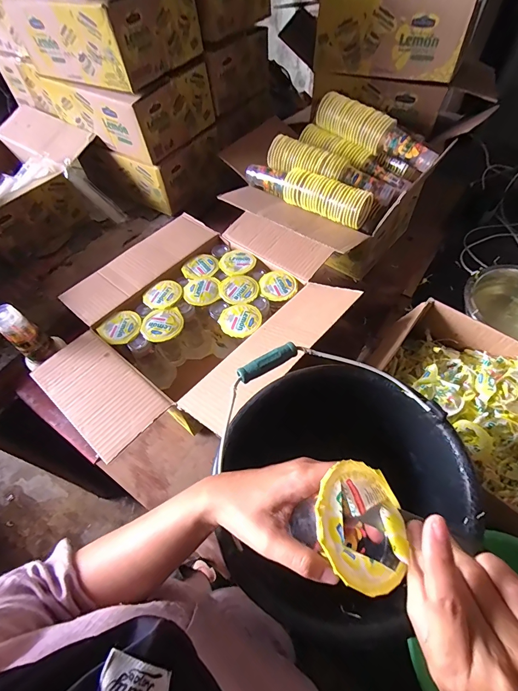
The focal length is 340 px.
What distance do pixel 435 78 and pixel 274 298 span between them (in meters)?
0.676

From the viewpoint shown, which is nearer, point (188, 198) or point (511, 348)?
point (511, 348)

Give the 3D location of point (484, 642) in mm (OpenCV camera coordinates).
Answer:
(109, 143, 164)

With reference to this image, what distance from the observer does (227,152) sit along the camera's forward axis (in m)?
0.935

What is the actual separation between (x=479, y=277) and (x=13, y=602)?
86.9 centimetres

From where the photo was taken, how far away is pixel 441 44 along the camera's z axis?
2.486 feet

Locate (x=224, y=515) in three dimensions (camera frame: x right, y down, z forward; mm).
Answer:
(-25, 127, 254)

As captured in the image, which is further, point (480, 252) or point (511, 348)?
point (480, 252)

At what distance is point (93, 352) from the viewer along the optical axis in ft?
1.907

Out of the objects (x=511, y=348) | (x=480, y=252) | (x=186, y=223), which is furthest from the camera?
(x=480, y=252)

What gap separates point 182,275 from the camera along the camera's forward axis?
691 mm

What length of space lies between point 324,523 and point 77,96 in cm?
104.0

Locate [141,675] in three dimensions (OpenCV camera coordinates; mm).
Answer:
(-59, 166, 172)

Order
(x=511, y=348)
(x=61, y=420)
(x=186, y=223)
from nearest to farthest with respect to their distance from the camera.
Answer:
(x=511, y=348) → (x=61, y=420) → (x=186, y=223)

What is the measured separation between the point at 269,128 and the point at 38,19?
0.559m

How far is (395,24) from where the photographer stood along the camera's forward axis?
76.5 cm

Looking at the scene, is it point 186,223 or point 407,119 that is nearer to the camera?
point 186,223

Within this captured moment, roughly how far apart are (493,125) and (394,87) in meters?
0.831

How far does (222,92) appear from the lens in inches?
35.75

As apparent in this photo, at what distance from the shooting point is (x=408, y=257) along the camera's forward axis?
2.819ft

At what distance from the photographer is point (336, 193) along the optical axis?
2.321 feet

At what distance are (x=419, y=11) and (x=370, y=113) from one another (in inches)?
9.78

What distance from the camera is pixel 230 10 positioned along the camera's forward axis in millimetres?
808
